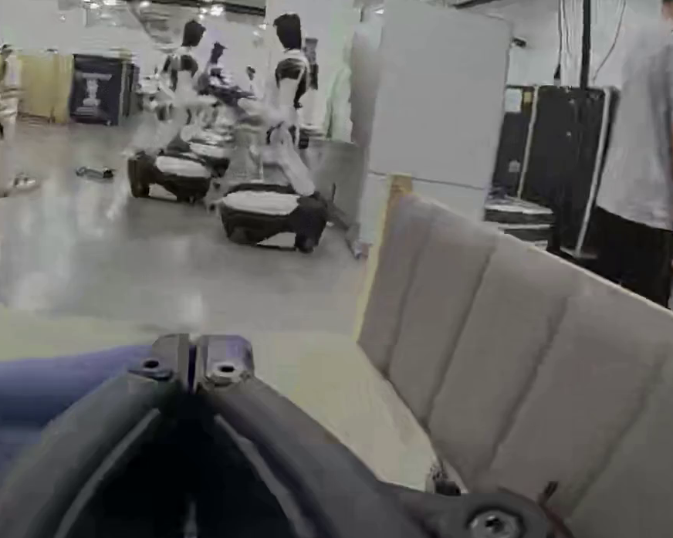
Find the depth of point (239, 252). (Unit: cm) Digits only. 275.8
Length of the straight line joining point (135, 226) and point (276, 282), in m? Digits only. 1.083
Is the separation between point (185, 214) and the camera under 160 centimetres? No
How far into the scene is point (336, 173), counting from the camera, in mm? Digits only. 3520
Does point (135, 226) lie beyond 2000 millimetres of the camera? Yes
